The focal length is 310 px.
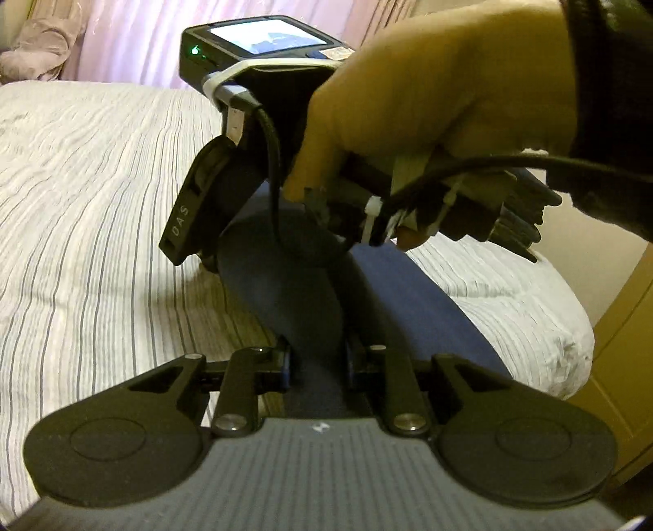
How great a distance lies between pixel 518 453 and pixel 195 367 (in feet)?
0.302

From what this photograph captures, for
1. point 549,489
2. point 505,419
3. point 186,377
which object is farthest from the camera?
point 186,377

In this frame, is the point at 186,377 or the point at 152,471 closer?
the point at 152,471

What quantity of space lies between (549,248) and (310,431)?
188.3 cm

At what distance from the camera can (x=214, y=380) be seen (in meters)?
0.097

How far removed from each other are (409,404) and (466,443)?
2.0 centimetres

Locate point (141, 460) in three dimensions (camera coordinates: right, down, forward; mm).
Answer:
(-37, 36, 49)

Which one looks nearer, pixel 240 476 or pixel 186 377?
pixel 240 476

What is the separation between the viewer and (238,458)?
2.12 inches

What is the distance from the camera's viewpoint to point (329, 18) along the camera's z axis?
63.36 inches

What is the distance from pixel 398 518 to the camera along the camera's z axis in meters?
0.041

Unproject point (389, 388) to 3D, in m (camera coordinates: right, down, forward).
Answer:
(0.018, 0.029, 0.081)

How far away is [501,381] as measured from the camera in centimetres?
7.8

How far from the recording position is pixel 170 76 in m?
1.397

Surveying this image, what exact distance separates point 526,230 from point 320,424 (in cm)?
84.6

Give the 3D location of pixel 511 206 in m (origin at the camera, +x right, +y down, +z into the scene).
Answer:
(0.483, -0.195, 0.696)

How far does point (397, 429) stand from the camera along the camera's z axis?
6.3 centimetres

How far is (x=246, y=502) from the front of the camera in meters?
0.043

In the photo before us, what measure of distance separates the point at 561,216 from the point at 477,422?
6.242ft

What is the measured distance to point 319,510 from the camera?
43 mm

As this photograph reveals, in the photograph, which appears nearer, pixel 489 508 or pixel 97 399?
pixel 489 508

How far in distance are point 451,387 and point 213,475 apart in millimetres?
64

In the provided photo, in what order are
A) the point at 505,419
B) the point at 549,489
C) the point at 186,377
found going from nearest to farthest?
the point at 549,489, the point at 505,419, the point at 186,377
